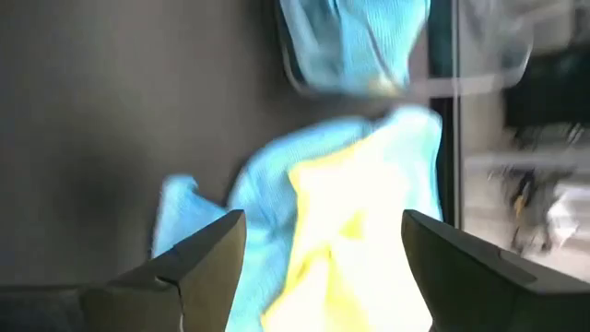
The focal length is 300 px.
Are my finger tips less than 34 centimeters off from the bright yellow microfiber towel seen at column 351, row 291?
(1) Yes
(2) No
(1)
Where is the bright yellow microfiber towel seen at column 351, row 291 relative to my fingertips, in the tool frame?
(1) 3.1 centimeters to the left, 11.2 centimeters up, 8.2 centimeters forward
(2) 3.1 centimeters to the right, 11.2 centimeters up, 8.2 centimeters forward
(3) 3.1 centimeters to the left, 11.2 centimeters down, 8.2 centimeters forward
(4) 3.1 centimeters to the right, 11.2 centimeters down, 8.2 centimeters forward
(4)
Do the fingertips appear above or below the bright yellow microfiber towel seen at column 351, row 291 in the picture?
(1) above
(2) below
(1)
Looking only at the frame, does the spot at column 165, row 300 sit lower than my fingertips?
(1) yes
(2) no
(1)
